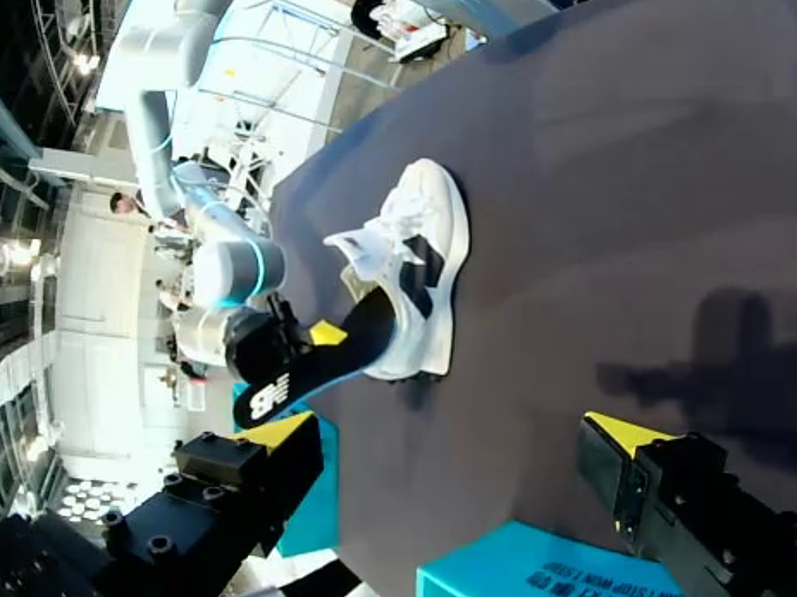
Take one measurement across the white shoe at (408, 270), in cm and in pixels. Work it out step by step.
True size ~ 22.8 cm
Edges: (386, 198), (440, 375)
Size in pixels = sqrt((440 - 386)**2 + (375 - 198)**2) = 185 px
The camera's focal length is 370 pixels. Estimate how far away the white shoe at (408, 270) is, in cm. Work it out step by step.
Distance = focal length * true size / size in pixels = 370 * 22.8 / 185 = 45.6 cm
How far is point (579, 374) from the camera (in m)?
0.329
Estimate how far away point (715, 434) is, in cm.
22.5
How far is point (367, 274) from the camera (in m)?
0.385
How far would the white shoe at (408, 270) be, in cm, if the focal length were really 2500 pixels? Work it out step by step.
Distance = focal length * true size / size in pixels = 2500 * 22.8 / 185 = 308.1 cm
